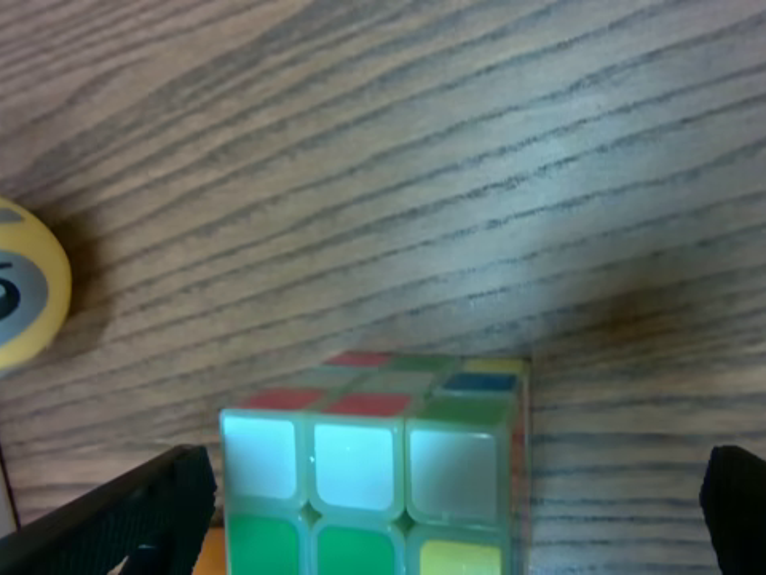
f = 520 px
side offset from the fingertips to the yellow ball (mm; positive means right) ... -118
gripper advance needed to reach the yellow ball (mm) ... 54
